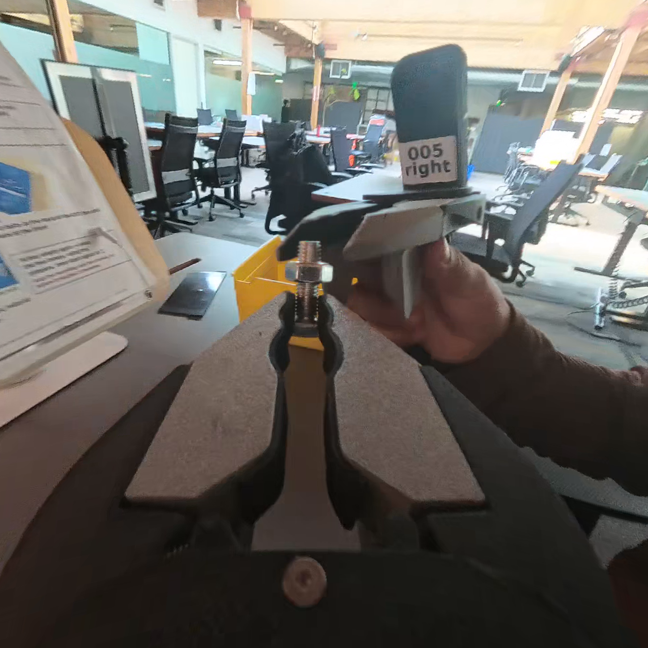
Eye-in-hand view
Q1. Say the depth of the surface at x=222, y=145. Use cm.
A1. I'd estimate 360.5 cm.

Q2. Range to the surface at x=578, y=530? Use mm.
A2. It's roughly 62 mm from the lens.

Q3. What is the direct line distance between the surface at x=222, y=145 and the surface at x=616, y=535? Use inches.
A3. Approximately 157.9 in.

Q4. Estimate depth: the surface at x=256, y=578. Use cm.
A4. The depth is 4.9 cm.

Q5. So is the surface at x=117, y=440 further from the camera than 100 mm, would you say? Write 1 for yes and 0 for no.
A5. 0

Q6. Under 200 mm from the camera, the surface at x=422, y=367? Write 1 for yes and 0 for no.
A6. 1

